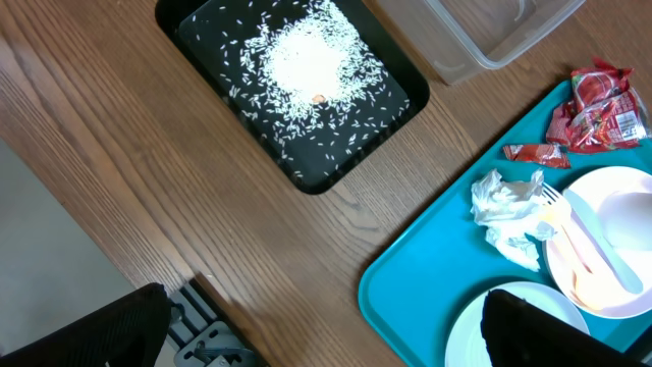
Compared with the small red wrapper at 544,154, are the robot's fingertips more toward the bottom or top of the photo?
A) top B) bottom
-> B
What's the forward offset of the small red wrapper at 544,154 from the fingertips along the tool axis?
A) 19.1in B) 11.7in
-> B
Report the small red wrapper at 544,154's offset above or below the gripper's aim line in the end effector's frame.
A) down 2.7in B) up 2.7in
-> A
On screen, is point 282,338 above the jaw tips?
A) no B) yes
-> A
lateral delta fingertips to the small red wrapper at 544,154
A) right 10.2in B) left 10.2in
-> A
